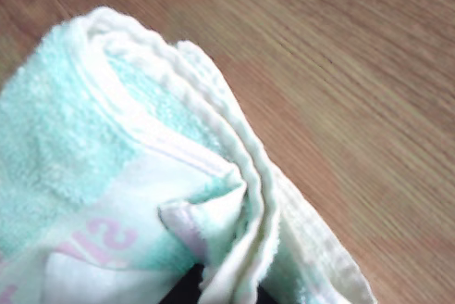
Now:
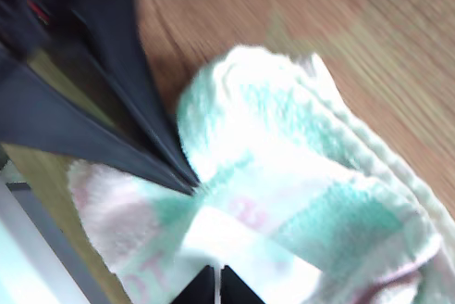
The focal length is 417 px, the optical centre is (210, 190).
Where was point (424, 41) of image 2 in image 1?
[338, 1]
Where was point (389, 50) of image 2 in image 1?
[304, 18]
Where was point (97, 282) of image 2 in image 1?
out of view
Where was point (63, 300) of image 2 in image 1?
out of view
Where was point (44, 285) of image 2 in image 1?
out of view
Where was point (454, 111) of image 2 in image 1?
[385, 70]
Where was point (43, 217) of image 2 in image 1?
out of view
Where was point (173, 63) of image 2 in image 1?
hidden
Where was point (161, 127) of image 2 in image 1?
moved
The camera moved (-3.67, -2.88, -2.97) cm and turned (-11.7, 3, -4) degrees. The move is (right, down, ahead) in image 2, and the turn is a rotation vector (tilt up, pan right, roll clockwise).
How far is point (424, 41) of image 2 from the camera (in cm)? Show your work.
Same point in image 1: (338, 1)
Lens distortion: small
Corrected for the turn = (338, 1) rotated by (11.7, -3, 4) degrees = (346, -99)
Disparity in y = -99 - 41 = -140 px
Pixels from centre = -99 - 190 = -289 px
Depth = (focal length × move down - pixels from centre × move ahead) / disparity = (417 × (-2.88) - (-289) × (-2.97)) / (-140) = (-1200.96 - 858.33) / (-140) = -2059.29 / (-140) = 14.7 cm
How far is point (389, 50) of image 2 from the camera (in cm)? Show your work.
Same point in image 1: (304, 18)
Lens distortion: small
Corrected for the turn = (304, 18) rotated by (11.7, -3, 4) degrees = (307, -82)
Disparity in y = -82 - 50 = -132 px
Pixels from centre = -82 - 190 = -272 px
Depth = (focal length × move down - pixels from centre × move ahead) / disparity = (417 × (-2.88) - (-272) × (-2.97)) / (-132) = (-1200.96 - 807.84) / (-132) = -2008.8 / (-132) = 15.2 cm
